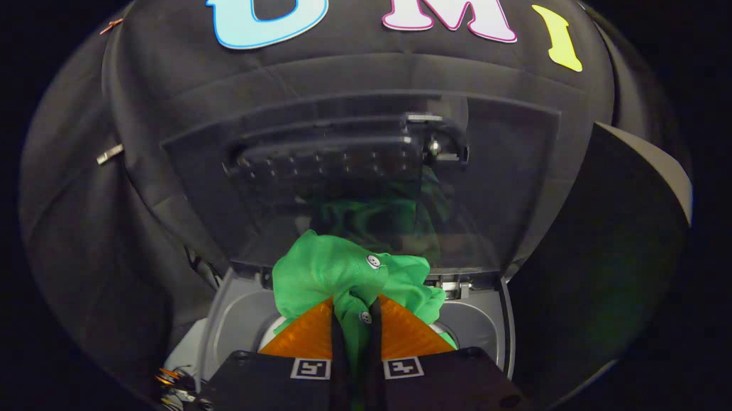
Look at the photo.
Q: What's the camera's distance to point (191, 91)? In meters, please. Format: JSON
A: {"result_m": 0.388}
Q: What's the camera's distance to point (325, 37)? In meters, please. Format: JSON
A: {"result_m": 0.356}
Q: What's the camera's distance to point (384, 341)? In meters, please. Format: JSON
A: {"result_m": 0.085}
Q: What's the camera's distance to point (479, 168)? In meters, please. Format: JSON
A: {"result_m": 0.163}
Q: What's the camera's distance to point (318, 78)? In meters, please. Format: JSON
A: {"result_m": 0.419}
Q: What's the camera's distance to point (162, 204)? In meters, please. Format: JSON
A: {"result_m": 0.598}
